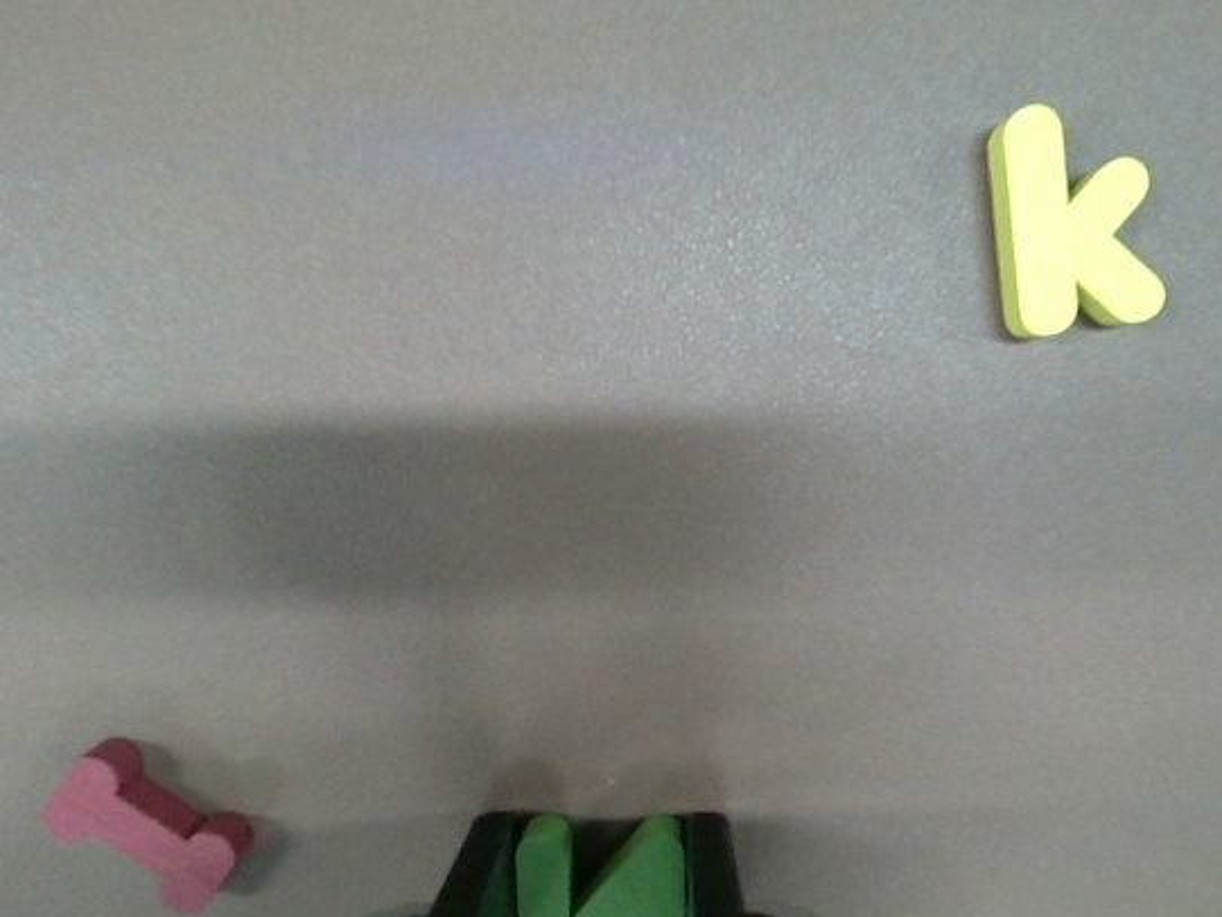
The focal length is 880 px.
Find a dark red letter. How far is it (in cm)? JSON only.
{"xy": [150, 823], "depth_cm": 14.8}
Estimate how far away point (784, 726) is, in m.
0.151
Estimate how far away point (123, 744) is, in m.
0.152
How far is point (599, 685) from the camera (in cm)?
15.0
